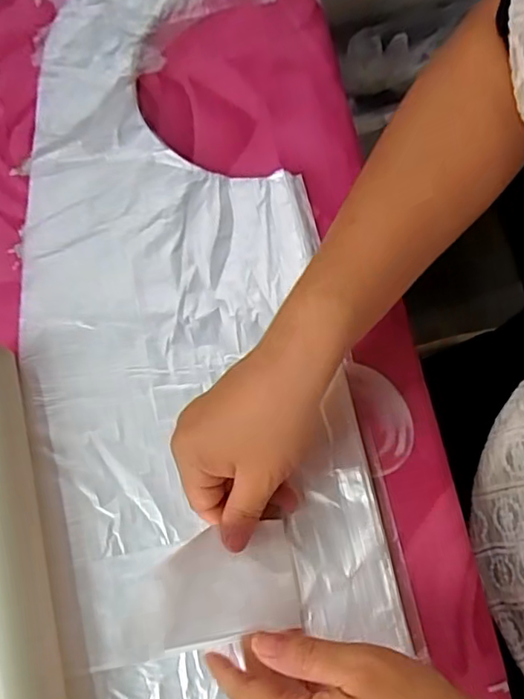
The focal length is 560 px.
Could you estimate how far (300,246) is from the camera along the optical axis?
38.7 centimetres

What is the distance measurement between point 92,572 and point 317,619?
0.135 metres

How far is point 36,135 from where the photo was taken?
438 mm

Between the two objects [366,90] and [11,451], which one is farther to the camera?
[366,90]

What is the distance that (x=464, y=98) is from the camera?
0.970ft

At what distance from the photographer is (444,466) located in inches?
13.36

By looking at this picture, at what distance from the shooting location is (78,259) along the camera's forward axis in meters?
0.400

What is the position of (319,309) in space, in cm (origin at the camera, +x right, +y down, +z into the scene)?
(2.8, -1.4, 27.7)

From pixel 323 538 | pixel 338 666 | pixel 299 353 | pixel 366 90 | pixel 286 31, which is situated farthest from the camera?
pixel 366 90

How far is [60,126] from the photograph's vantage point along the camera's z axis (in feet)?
1.442

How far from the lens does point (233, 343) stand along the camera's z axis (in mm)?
371

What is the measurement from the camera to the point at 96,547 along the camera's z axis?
0.319 metres

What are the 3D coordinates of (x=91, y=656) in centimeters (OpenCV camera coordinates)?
(-9.7, 17.5, 29.0)

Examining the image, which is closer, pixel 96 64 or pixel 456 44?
pixel 456 44

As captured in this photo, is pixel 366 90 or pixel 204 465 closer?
pixel 204 465

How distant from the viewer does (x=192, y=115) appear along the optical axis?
44.5cm

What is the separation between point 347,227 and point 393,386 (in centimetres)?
11.3

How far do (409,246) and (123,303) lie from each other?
0.614 ft

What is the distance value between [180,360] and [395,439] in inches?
5.70

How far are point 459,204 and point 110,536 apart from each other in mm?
266

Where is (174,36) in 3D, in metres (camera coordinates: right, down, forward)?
(-0.061, -0.213, 0.469)

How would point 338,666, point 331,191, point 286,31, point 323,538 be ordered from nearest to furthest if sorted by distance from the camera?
point 338,666
point 323,538
point 331,191
point 286,31

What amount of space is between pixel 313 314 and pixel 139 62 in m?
0.275
